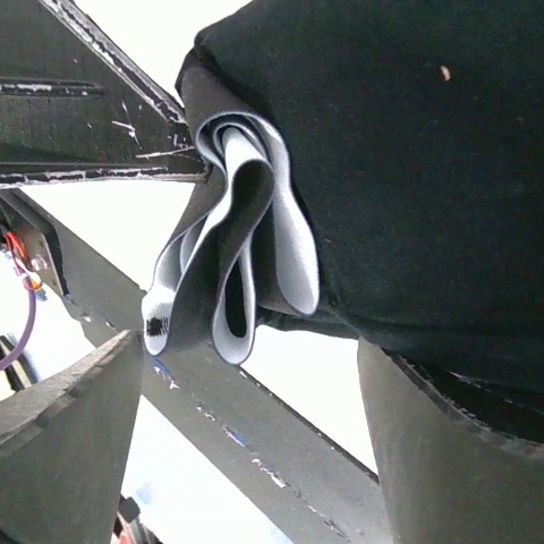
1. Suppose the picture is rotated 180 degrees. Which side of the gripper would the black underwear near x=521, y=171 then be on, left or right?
Left.
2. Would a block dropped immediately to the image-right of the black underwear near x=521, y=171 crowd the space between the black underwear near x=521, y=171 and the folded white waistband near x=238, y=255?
No.
